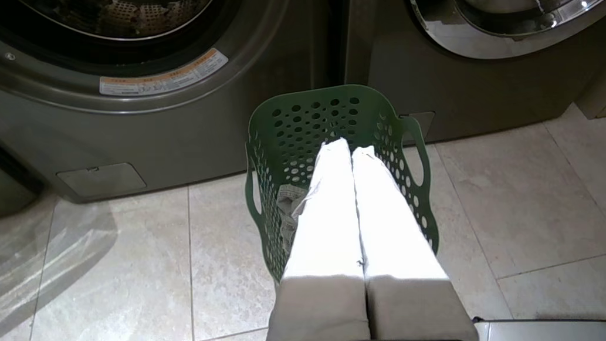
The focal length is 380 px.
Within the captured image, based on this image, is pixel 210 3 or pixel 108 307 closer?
pixel 210 3

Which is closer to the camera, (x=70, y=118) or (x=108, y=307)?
(x=70, y=118)

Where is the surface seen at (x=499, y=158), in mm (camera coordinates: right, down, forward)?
(536, -35, 1022)

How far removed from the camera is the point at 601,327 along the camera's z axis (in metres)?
0.55

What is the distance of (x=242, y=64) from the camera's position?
73.9 cm

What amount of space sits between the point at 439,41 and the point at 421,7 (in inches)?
3.55

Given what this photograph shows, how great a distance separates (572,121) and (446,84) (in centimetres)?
51.6

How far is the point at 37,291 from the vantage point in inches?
34.35

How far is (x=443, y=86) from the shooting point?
2.800 ft

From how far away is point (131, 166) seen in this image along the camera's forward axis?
2.915ft

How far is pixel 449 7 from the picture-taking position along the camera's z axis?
0.67 metres

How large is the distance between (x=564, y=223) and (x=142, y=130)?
1006 millimetres

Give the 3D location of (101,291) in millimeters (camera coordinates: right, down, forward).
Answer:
(-453, 273, 867)

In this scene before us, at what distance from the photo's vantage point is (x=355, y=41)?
740mm

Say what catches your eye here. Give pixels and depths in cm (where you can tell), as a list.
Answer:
- clothes (289,206)
- basket (315,118): 81.1 cm

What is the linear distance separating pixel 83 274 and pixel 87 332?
0.14m

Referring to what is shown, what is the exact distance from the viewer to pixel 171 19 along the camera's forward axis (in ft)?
3.15

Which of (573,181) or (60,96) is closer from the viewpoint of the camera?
(60,96)
